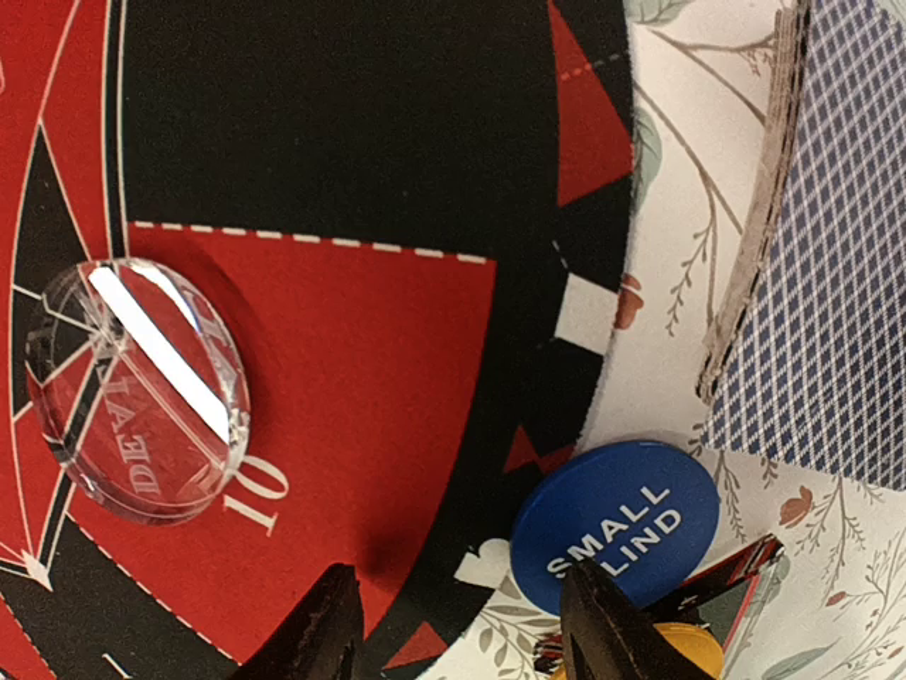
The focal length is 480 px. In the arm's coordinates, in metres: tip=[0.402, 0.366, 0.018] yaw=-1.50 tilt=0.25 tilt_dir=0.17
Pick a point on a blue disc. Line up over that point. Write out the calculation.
Blue disc: pixel (633, 506)
Going straight down, the gripper lands at: (462, 568)
Error right in the picture ≈ 0.035 m
Error up in the picture ≈ 0.017 m
Picture right, in the arm's axes = (cos(yaw), sin(yaw)) = (cos(-1.50), sin(-1.50)) = (0.071, -0.997)
Picture up, in the arm's axes = (-sin(yaw), cos(yaw)) = (0.997, 0.071)
Move = error right × picture right + error up × picture up = 0.035 × (0.071, -0.997) + 0.017 × (0.997, 0.071) = (0.019, -0.034) m
Goal = tip + move = (0.402, 0.366) + (0.019, -0.034) = (0.421, 0.332) m
Length of the move = √(0.019² + (-0.034)²) = 0.039 m
Lined up before the move (within 0.02 m)? 0.039 ≥ 0.02, so no
